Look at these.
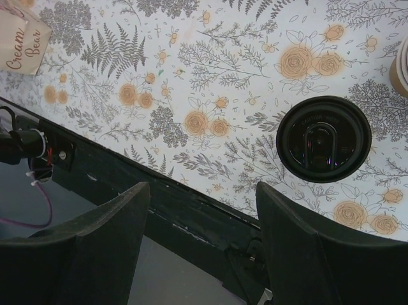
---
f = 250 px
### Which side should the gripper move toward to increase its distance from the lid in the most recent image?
Left.

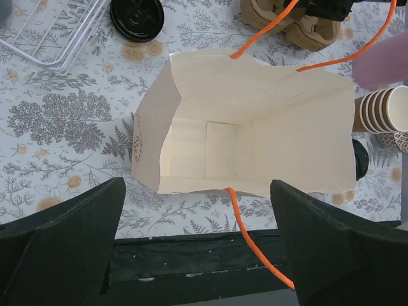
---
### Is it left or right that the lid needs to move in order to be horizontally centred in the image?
Right.

